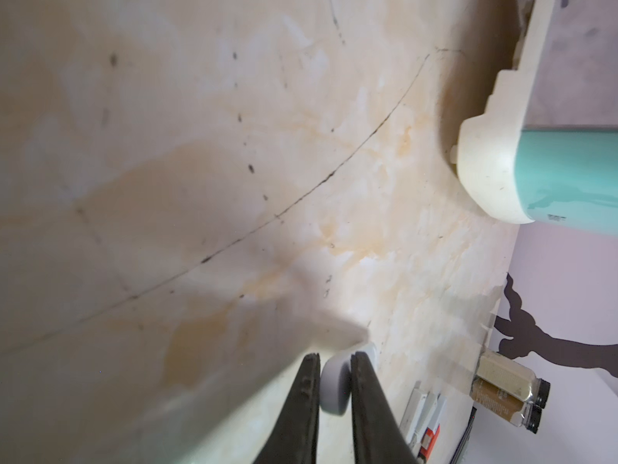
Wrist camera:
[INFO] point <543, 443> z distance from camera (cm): 54.5
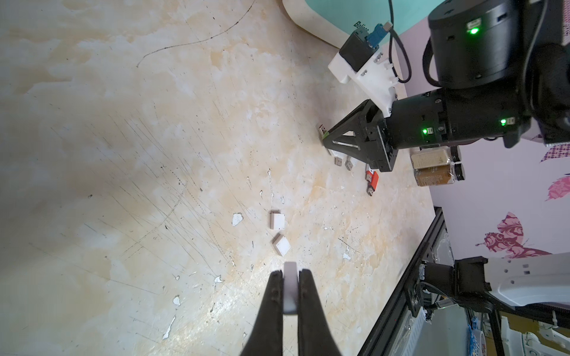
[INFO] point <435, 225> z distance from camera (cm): 63.7
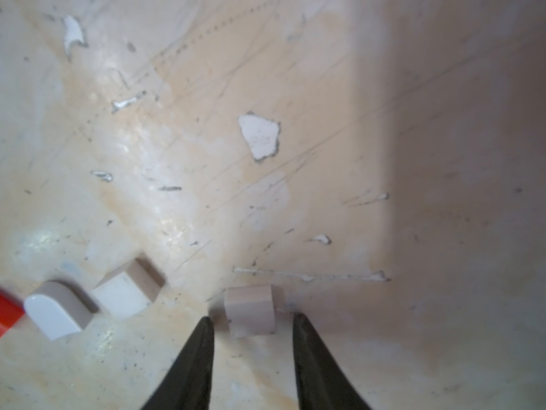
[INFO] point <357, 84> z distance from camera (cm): 6.4
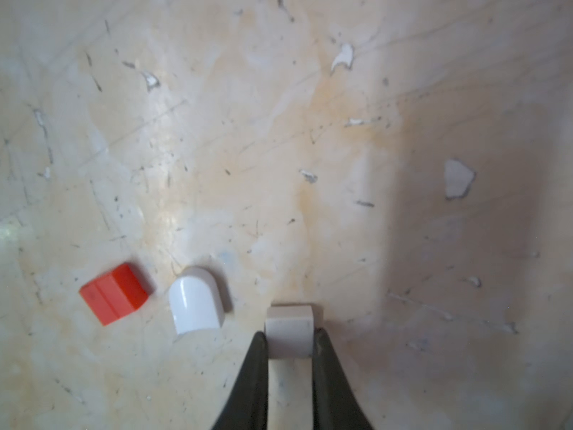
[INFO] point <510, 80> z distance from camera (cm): 7.6
